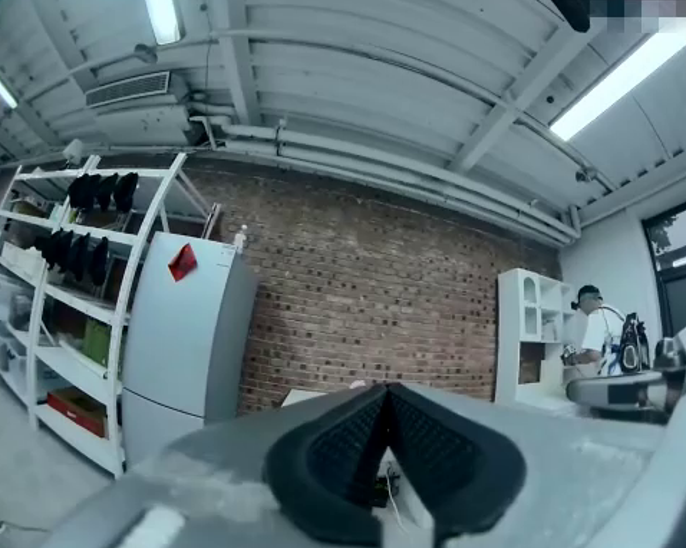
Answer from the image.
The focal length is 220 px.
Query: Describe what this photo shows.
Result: A wide, curved view shows an indoor space with exposed pipes and bright strip lights on the ceiling. White shelving and a tall pale refrigerator stand on the left, and a person in a white top is by a white cabinet on the right. The dark jaws of a gripper are in the foreground.
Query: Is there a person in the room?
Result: Yes, on the right side.
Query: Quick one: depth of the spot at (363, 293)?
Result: 162 centimetres.
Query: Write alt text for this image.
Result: Fisheye view past a dark gripper toward a workroom with shelves, a refrigerator and a brick wall.
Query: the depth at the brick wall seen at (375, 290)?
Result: 163 centimetres.
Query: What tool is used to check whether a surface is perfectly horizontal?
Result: A spirit level.
